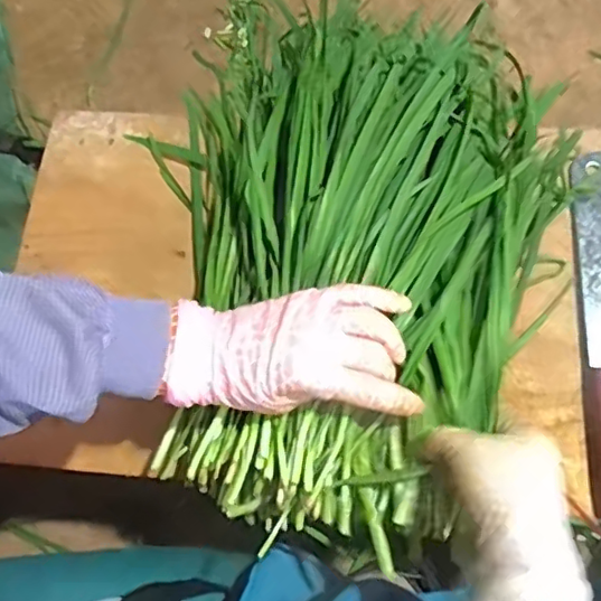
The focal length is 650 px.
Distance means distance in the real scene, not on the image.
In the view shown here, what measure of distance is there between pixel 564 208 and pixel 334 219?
0.195m

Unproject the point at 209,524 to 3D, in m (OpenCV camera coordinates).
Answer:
(-0.102, 0.254, 0.759)

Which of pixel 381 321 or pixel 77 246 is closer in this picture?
pixel 381 321

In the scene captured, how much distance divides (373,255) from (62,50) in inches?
29.27

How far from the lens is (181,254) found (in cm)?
54.0

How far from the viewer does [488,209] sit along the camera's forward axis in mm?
449

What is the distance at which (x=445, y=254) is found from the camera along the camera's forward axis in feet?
1.425

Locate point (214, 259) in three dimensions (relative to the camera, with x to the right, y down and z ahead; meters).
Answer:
(-0.064, -0.031, 0.492)

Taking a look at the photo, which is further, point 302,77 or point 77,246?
point 77,246

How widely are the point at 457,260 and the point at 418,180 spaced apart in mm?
63

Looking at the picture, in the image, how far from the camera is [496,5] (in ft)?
2.981

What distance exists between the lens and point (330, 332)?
1.213ft

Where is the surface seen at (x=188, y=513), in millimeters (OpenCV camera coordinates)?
(-127, 242, 763)

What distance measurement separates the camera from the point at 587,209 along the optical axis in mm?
488

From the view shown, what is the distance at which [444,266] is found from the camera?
17.08 inches

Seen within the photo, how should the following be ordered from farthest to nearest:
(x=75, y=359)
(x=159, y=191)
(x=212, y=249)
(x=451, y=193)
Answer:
(x=159, y=191) > (x=212, y=249) > (x=451, y=193) > (x=75, y=359)

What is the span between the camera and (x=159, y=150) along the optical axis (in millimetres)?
559

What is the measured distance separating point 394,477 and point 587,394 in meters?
0.167

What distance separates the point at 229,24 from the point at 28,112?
313mm

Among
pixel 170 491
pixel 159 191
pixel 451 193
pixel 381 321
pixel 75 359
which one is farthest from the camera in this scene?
pixel 170 491

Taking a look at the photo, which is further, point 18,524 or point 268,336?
point 18,524

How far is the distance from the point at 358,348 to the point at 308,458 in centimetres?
7.3

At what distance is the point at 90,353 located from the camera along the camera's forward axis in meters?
0.347
